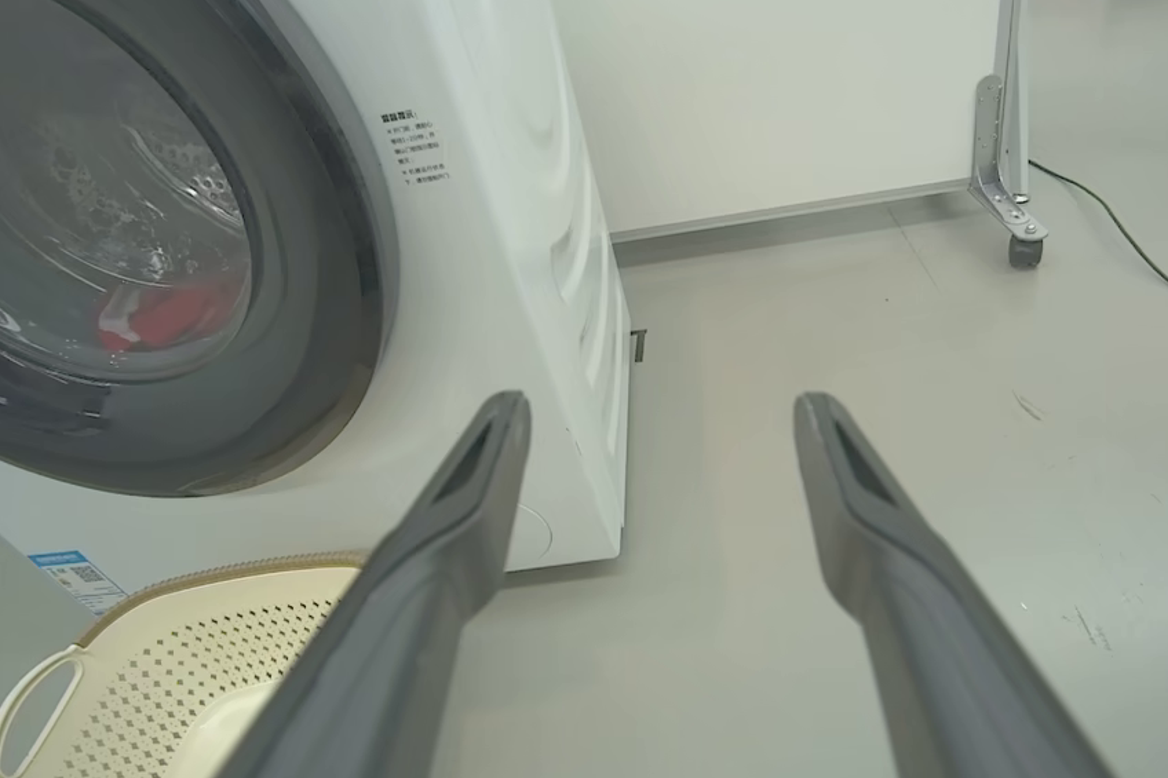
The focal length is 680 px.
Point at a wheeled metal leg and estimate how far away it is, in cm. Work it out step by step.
Position in the image: (988, 187)
Edge pixels: (975, 100), (1024, 266)
Apparent size = √((1024 - 975)² + (266 - 100)²) = 173 px
Actual size ≈ 24.2 cm
Depth = focal length × actual size / apparent size = 680 × 24.2 / 173 = 95.1 cm
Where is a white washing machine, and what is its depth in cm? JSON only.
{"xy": [179, 225], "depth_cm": 48.0}
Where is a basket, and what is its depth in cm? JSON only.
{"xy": [179, 663], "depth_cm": 56.5}
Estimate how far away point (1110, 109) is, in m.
1.25
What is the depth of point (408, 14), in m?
0.34
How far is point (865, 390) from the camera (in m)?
0.78
